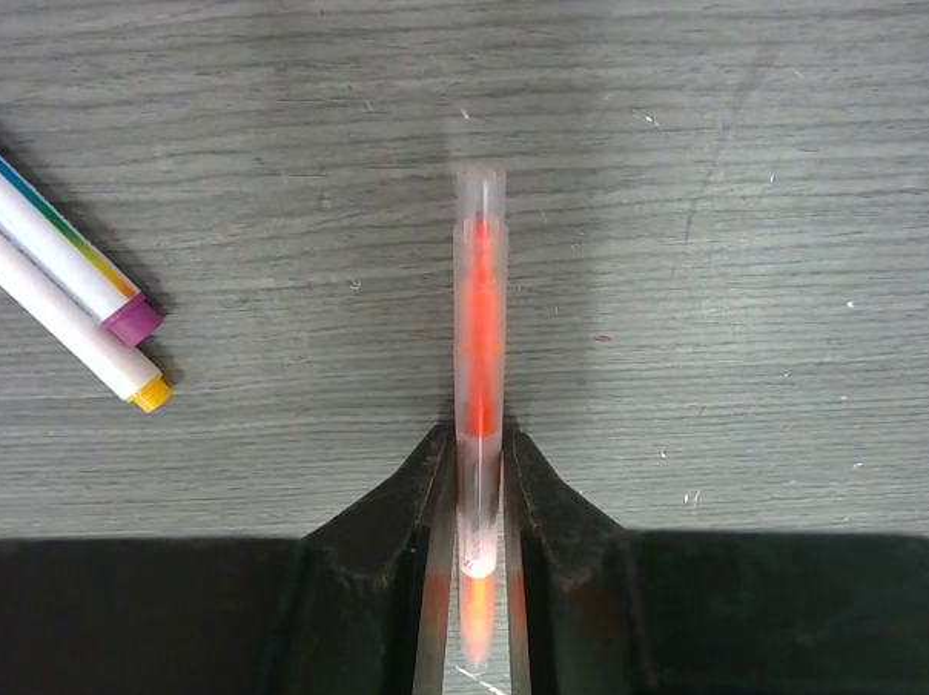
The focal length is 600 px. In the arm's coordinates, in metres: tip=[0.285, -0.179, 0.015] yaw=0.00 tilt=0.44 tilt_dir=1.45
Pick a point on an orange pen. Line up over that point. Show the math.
Orange pen: pixel (479, 338)
Spot straight below the gripper: (476, 439)
Offset right in the picture ≈ 0.000 m
Offset up in the picture ≈ 0.034 m
Picture right, in the arm's axes = (cos(yaw), sin(yaw)) = (cos(0.00), sin(0.00)) = (1.000, 0.000)
Picture up, in the arm's axes = (-sin(yaw), cos(yaw)) = (0.000, 1.000)
Move = offset right · picture right + offset up · picture up = 0.000 · (1.000, 0.000) + 0.034 · (0.000, 1.000) = (0.000, 0.034) m
New position = tip + move = (0.285, -0.179) + (0.000, 0.034) = (0.285, -0.145) m
Distance to move = √(0.000² + 0.034²) = 0.034 m
Lined up already (within 0.02 m)? 0.034 ≥ 0.02, so no
